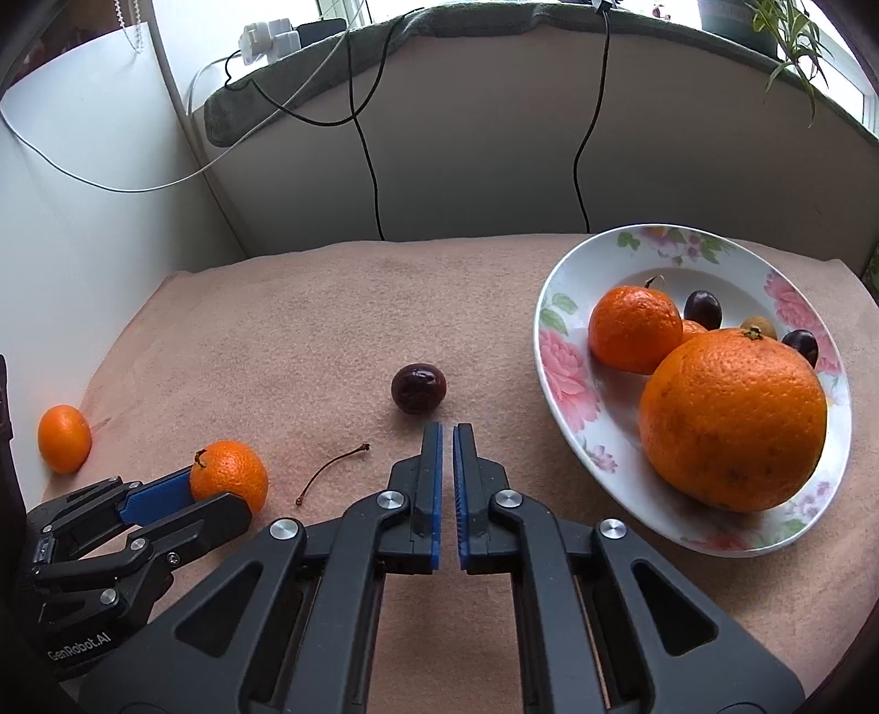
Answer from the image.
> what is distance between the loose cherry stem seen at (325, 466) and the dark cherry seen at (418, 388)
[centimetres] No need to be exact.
Around 6 centimetres.
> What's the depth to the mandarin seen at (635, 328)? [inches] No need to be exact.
It's roughly 4 inches from the lens.
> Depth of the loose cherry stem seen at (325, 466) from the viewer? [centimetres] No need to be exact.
Somewhere near 14 centimetres.
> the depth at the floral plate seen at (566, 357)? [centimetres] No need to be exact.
Close to 13 centimetres.
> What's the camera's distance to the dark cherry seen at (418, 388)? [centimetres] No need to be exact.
Roughly 14 centimetres from the viewpoint.
